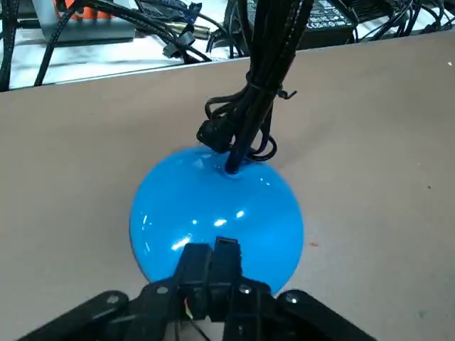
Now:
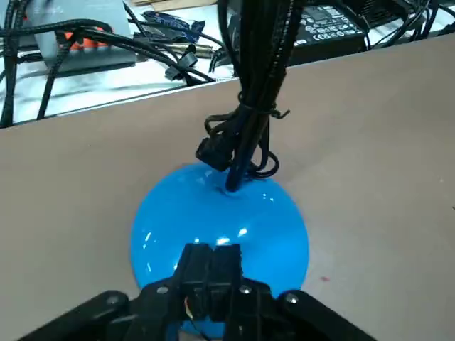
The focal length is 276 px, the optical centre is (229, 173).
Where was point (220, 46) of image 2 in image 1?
[217, 27]
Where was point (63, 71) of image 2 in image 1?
[61, 41]
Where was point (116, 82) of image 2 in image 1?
[114, 55]
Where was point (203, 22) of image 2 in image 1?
[200, 4]
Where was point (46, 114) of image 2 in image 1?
[44, 82]
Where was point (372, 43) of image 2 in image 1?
[359, 36]
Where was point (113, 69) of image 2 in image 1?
[110, 43]
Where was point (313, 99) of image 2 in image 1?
[304, 83]
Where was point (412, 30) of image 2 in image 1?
[396, 27]
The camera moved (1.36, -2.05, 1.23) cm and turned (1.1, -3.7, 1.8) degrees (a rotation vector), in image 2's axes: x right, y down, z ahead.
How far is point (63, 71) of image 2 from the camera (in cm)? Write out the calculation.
Same point in image 1: (61, 41)
Lens distortion: small
Corrected for the turn = (61, 41) rotated by (-1.1, 3.7, -1.8) degrees = (82, 57)
Parallax in x = 82 - 63 = 19 px
Pixels from centre = 82 - 229 = -147 px
Depth = (focal length × move right - pixels from centre × move ahead) / parallax = (276 × 1.36 - (-147) × 1.23) / 19 = (375.36 - (-180.81)) / 19 = 556.17 / 19 = 29.3 cm
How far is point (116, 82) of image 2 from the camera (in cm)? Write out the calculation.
Same point in image 1: (114, 55)
Lens distortion: small
Corrected for the turn = (114, 55) rotated by (-1.1, 3.7, -1.8) degrees = (132, 67)
Parallax in x = 132 - 116 = 16 px
Pixels from centre = 132 - 229 = -97 px
Depth = (focal length × move right - pixels from centre × move ahead) / parallax = (276 × 1.36 - (-97) × 1.23) / 16 = (375.36 - (-119.31)) / 16 = 494.67 / 16 = 30.9 cm
